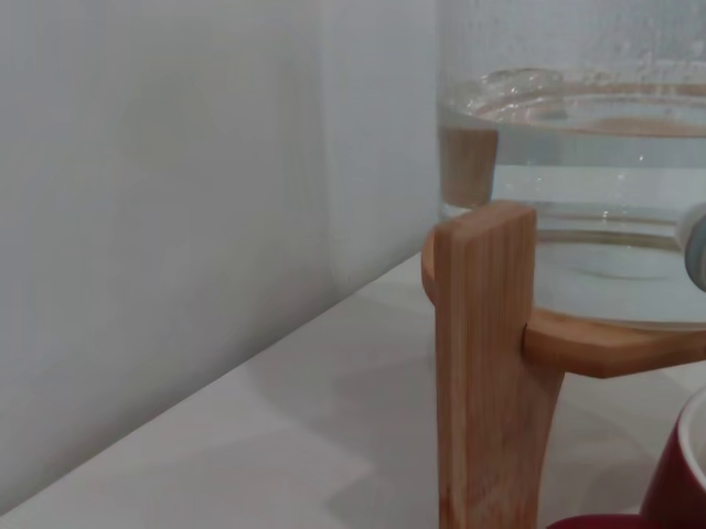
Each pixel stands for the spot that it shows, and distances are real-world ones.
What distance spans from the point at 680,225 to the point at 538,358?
5.9 cm

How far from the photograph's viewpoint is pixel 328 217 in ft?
1.48

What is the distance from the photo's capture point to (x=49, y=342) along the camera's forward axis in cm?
31.4

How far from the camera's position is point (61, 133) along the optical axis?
29.3 cm

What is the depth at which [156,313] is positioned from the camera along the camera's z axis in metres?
0.36

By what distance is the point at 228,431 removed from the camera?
0.34 m

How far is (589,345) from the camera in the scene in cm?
21.1

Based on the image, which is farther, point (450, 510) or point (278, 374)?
point (278, 374)

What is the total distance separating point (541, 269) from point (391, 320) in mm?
212

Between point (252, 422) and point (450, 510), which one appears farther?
point (252, 422)

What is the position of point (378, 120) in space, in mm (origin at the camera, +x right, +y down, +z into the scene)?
(23, -103, 469)

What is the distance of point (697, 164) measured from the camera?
0.20 meters

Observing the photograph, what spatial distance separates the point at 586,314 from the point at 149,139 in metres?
0.22

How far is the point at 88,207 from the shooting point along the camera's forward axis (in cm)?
31.2

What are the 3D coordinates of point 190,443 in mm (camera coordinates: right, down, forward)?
(-77, 88, 336)

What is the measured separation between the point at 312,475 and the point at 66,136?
18.7cm

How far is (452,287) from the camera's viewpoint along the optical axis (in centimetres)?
20.1

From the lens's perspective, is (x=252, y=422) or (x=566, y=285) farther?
(x=252, y=422)

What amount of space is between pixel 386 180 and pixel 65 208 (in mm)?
249

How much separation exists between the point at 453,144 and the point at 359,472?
0.16m

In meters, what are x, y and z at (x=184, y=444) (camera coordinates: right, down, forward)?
(-0.080, 0.088, 0.336)
